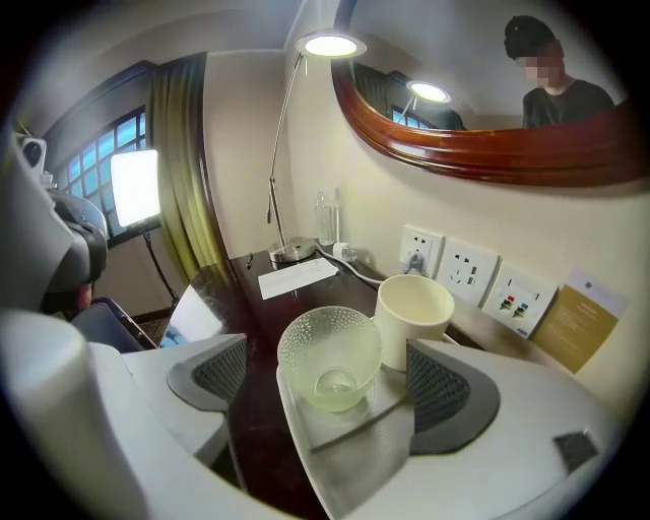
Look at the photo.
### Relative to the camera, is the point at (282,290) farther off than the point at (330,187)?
Nope.

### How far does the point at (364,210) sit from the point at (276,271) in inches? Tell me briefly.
approx 12.3 inches

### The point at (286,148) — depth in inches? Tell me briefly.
Maybe 36.3 inches.

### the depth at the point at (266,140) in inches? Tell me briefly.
33.5 inches or so.

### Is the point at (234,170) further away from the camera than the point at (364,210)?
Yep.

